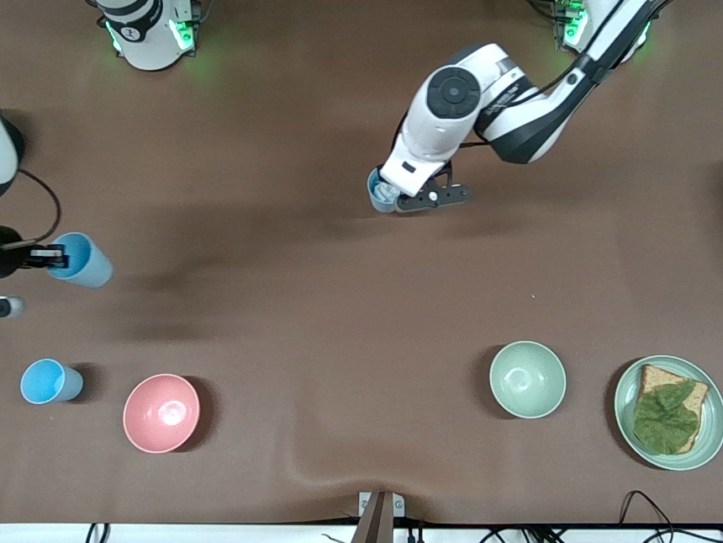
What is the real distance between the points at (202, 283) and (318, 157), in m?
0.357
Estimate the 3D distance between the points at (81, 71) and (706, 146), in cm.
140.3
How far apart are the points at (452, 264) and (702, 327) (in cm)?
48.4
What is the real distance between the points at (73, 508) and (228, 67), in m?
0.941
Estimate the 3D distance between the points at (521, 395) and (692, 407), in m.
0.293
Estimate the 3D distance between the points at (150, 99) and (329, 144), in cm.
42.7
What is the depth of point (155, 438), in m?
0.991
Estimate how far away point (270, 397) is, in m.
1.025
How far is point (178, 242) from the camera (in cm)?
113.7
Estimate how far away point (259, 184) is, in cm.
117.2
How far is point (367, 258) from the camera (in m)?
1.109
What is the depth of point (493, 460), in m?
0.974
